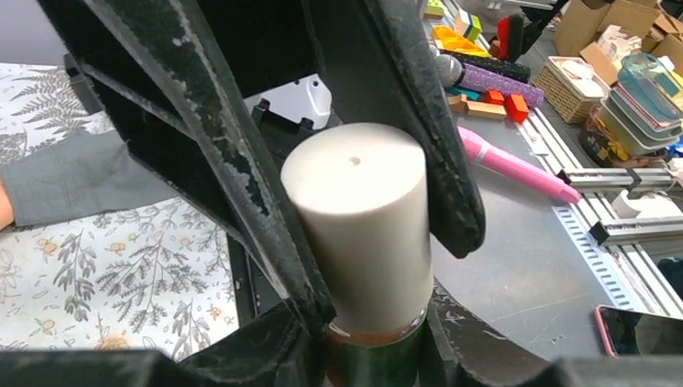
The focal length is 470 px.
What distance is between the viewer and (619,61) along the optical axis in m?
2.544

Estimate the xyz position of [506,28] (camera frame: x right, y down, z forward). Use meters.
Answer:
(0.333, -0.333, 0.940)

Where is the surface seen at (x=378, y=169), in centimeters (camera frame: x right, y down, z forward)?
(0.6, -0.4, 7.5)

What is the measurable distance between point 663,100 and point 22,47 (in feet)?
7.918

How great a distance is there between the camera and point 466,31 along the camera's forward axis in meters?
1.017

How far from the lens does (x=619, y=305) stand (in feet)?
1.982

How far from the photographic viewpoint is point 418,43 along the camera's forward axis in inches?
3.13

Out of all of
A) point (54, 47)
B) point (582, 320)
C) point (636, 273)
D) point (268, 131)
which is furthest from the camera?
point (54, 47)

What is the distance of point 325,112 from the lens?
1.569 feet

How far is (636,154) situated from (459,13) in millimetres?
1588

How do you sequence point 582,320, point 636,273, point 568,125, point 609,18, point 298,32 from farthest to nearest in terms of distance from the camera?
point 609,18, point 568,125, point 636,273, point 582,320, point 298,32

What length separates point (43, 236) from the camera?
0.510 metres

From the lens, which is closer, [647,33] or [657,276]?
[657,276]

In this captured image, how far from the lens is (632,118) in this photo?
84.79 inches

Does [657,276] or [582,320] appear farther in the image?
[657,276]

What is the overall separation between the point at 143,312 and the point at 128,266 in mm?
59

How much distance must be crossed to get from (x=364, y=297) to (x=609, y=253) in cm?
71.5

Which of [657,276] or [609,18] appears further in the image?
[609,18]

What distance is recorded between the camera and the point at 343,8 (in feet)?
0.287

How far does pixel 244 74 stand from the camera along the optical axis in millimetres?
130

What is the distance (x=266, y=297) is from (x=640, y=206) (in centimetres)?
63.5

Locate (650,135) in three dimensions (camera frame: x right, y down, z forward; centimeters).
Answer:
(142.7, -26.8, 207.6)

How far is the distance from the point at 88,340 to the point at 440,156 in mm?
465
